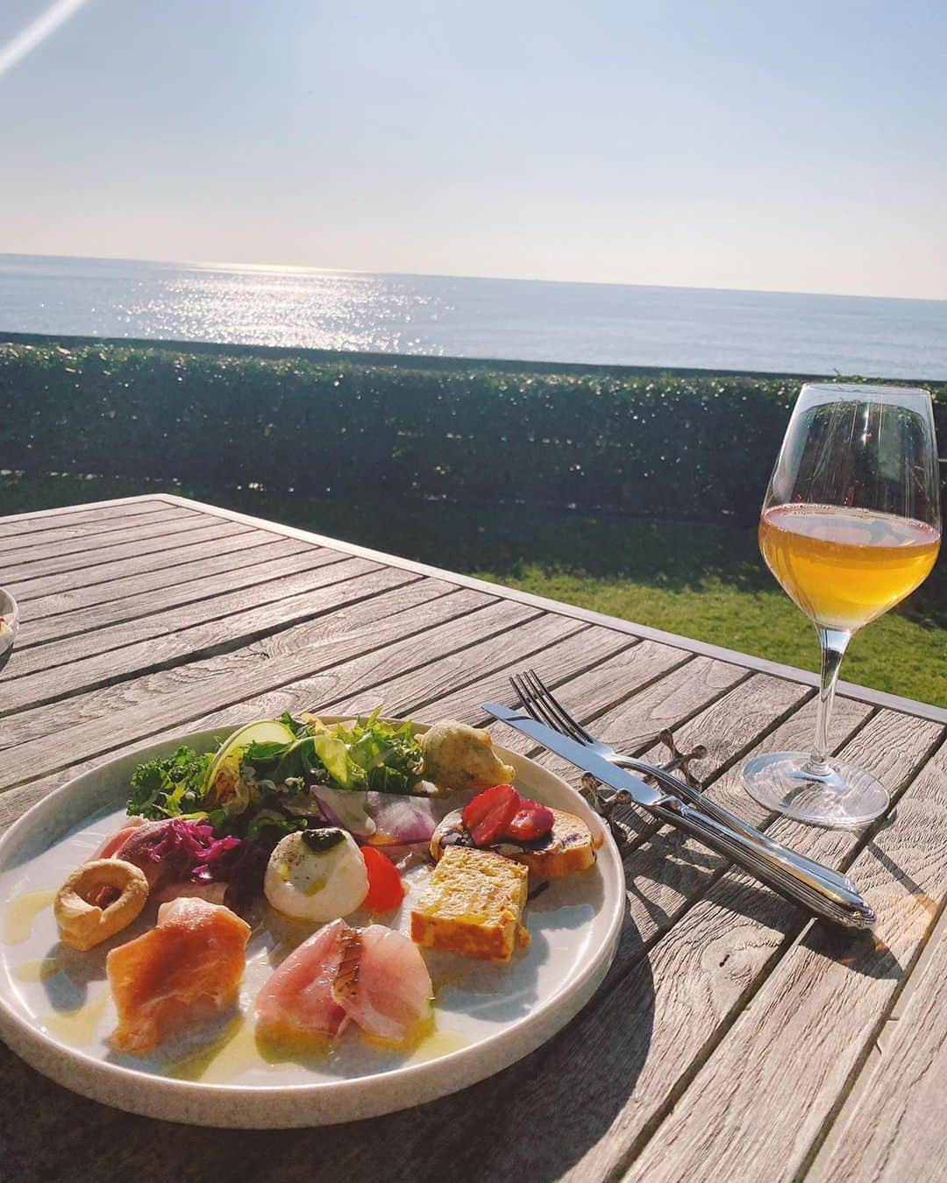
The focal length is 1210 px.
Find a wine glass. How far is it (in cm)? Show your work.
Pixel: (846, 561)
Endpoints: (811, 820), (868, 387)
Span in the image = sqrt((868 - 811)^2 + (820 - 387)^2) = 437 px
True span: about 19.8 cm
Depth = focal length * true span / span in the image = 1210 * 19.8 / 437 = 54.8 cm
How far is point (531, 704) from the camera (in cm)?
67.1
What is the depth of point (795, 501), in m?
0.555
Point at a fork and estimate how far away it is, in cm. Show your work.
Pixel: (665, 778)
Endpoints: (510, 683), (856, 889)
Span in the image = sqrt((856 - 510)^2 + (889 - 683)^2) = 403 px
True span: about 19.5 cm
Depth = focal length * true span / span in the image = 1210 * 19.5 / 403 = 58.5 cm
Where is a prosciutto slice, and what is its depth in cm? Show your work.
Pixel: (348, 986)
Endpoints: (257, 999), (429, 975)
Span in the image = sqrt((429 - 257)^2 + (999 - 975)^2) = 174 px
True span: about 5.7 cm
Depth = focal length * true span / span in the image = 1210 * 5.7 / 174 = 39.6 cm
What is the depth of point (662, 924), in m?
0.495
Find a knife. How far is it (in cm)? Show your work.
Pixel: (708, 831)
Endpoints: (484, 703), (872, 923)
Span in the image = sqrt((872 - 484)^2 + (923 - 703)^2) = 446 px
True span: about 18.7 cm
Depth = focal length * true span / span in the image = 1210 * 18.7 / 446 = 50.7 cm
